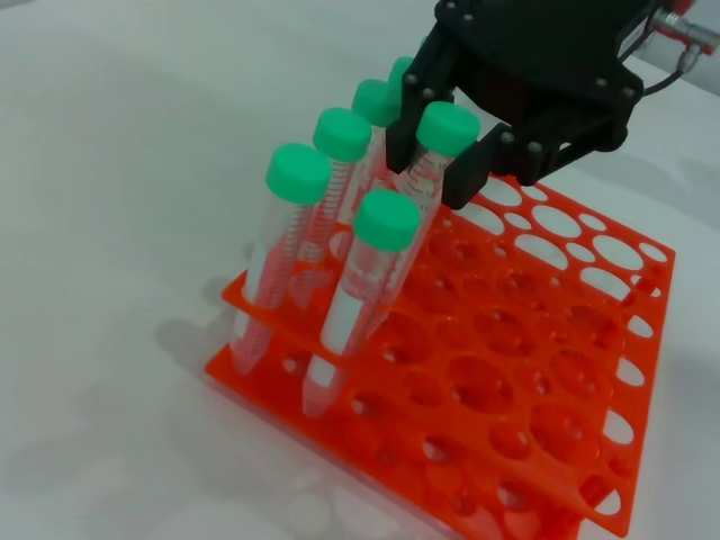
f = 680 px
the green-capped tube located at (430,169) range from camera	0.27 meters
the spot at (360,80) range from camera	0.56 meters
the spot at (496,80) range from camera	0.26 meters
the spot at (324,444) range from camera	0.28 meters
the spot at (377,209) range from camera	0.22 meters
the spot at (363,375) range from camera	0.25 meters
